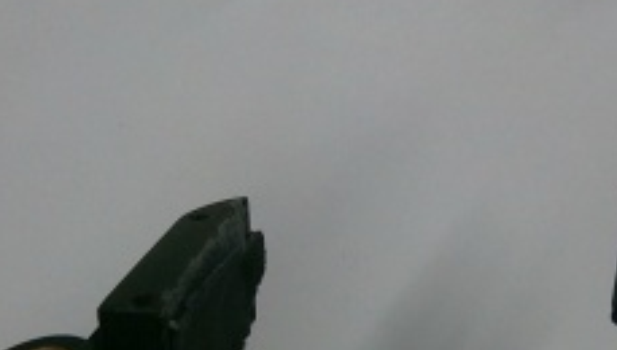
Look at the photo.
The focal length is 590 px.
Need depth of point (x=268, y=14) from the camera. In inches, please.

10 inches

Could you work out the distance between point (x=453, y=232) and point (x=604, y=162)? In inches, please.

3 inches

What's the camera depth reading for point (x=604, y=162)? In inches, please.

8 inches

